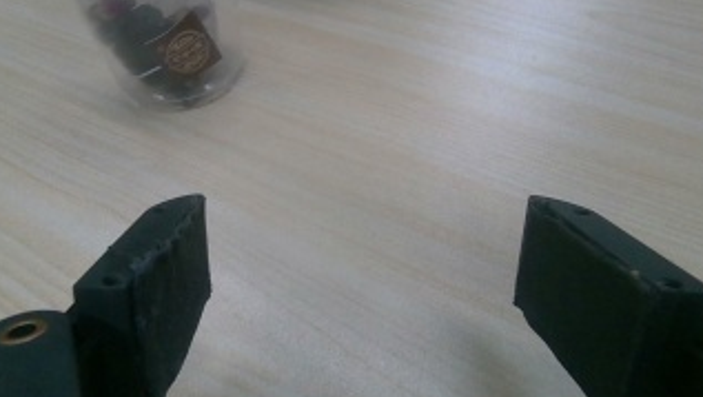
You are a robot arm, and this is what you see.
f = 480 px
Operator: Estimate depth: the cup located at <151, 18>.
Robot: 5.7 inches
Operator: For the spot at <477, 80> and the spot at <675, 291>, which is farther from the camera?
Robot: The spot at <477, 80>
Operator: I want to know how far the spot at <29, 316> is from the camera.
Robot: 2.4 inches
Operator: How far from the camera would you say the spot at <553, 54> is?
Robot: 7.7 inches
